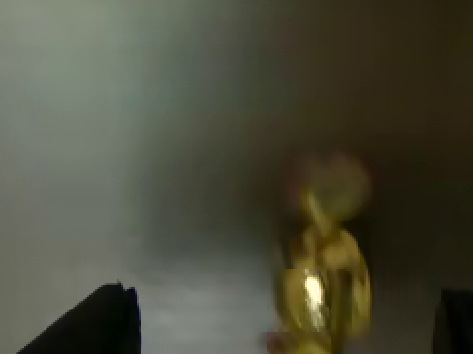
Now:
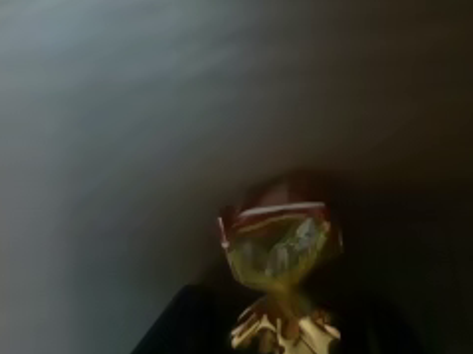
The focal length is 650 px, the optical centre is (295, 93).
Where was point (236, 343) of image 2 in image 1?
on the gripper
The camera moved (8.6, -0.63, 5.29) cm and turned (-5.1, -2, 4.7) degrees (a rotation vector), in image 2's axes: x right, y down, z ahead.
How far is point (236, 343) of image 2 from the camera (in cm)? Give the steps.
In image 1: it moves with the camera, so can't triangulate
Depth by eye ≈ 8.4 cm
